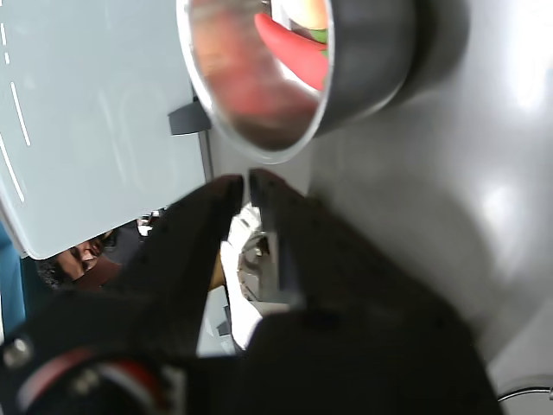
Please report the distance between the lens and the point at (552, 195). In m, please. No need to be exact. 0.18 m
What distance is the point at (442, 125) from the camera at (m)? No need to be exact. 0.24 m
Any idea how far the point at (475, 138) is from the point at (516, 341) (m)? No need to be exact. 0.17 m
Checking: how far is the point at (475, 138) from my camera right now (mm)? 221 mm
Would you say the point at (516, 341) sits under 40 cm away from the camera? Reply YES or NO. YES
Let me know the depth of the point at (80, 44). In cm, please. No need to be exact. 44 cm
